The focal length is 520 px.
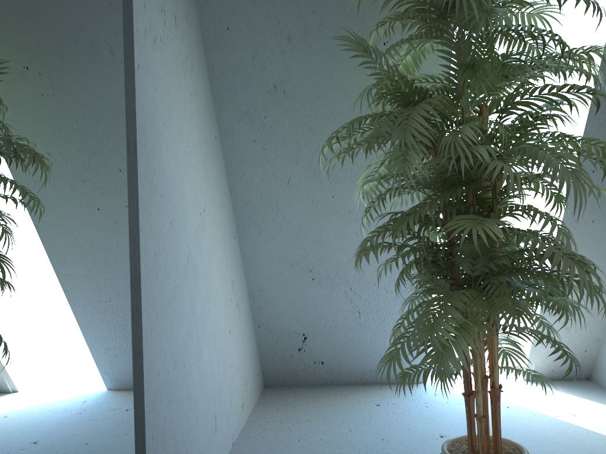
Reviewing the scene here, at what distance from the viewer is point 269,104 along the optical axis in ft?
8.29

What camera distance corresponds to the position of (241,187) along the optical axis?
9.17 ft

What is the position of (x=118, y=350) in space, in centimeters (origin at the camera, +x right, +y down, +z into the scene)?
(-49, 33, 139)

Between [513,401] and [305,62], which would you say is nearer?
[305,62]

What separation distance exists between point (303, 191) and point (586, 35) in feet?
5.09

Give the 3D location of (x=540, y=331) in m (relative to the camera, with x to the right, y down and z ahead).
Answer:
(0.80, 0.35, 1.77)

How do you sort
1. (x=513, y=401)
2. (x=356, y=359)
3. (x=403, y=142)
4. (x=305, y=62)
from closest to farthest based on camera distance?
(x=403, y=142) < (x=305, y=62) < (x=513, y=401) < (x=356, y=359)

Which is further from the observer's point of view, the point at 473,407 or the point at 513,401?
the point at 513,401

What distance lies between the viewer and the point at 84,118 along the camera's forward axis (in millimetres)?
1256

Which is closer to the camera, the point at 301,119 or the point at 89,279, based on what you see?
the point at 89,279

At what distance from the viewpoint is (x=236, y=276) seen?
2.89m

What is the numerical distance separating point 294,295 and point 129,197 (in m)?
1.83

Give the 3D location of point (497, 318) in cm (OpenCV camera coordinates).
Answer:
(59, 28, 159)

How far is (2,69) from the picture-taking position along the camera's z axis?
3.13 ft

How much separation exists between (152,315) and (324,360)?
213 centimetres

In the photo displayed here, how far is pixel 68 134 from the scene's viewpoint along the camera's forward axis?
3.86 feet

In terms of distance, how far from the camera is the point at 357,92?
2.48 metres

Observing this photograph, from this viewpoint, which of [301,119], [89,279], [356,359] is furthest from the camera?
[356,359]

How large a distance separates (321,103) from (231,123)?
0.46 m

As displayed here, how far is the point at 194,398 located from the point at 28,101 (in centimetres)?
133

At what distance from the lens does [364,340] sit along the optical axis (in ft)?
11.2

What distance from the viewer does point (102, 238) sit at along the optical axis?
52.1 inches

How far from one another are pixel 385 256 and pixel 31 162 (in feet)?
7.41
